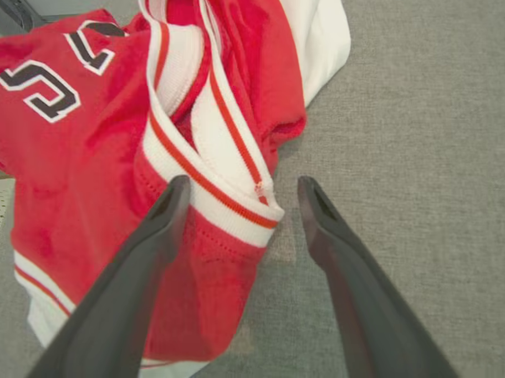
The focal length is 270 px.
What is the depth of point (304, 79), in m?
0.155
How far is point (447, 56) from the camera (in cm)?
16.4
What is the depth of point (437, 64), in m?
0.163
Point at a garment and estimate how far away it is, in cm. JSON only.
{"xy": [111, 107], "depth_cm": 11.6}
